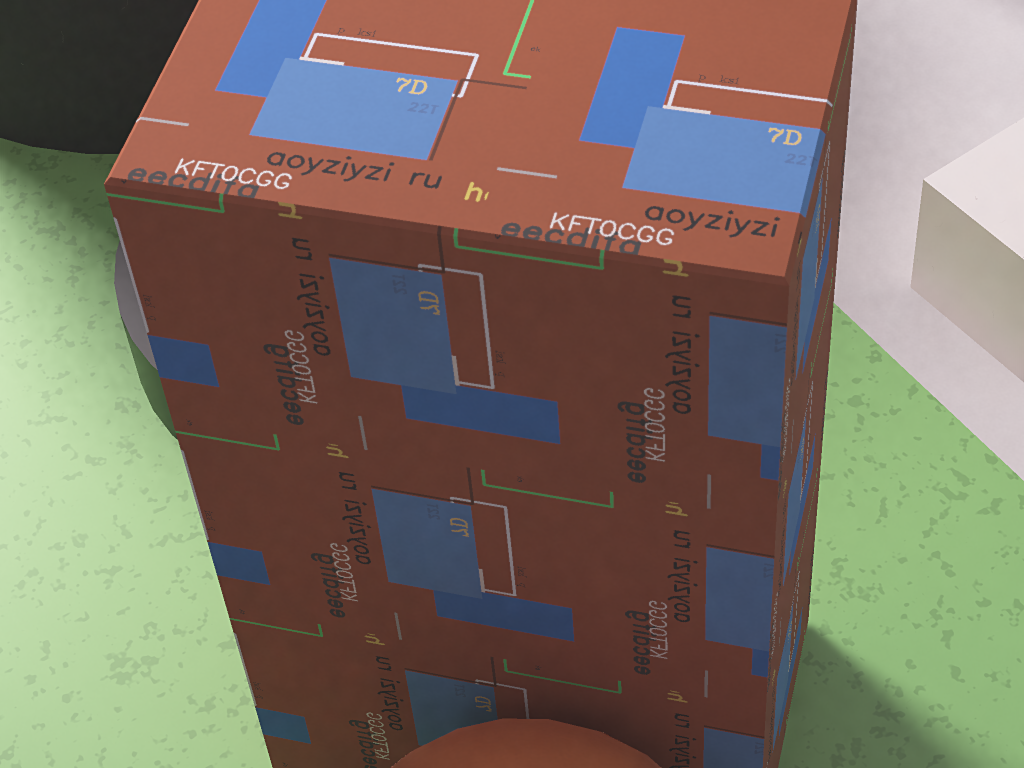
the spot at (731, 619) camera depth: 345 millimetres
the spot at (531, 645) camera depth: 366 millimetres
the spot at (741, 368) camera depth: 297 millimetres
